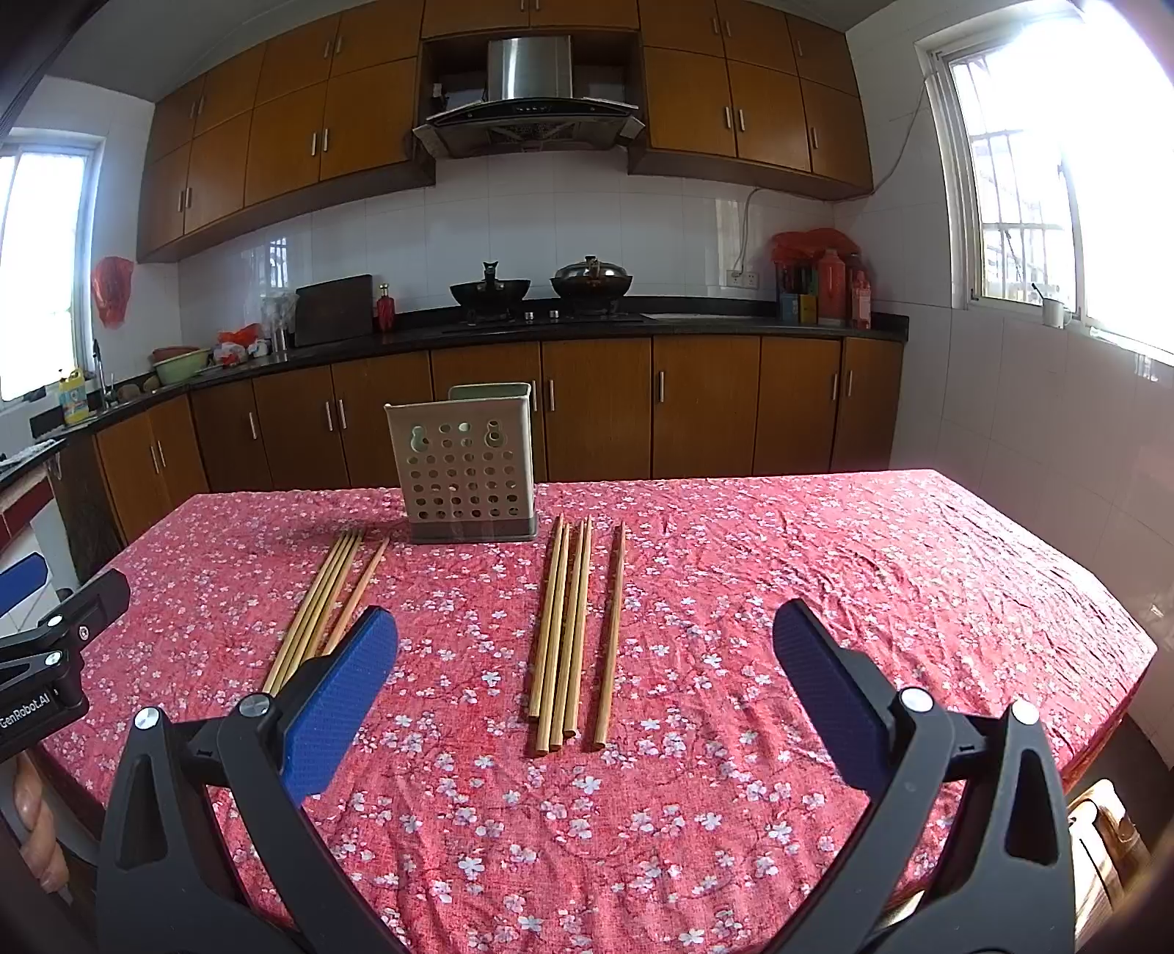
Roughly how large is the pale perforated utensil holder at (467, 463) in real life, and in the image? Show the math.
Real size ≈ 15.8 cm
Edges: (457, 386), (464, 543)
Apparent size = √((464 − 457)² + (543 − 386)²) = 157 px
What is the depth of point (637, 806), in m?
0.185
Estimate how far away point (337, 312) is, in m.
1.792
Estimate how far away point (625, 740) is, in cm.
22.6
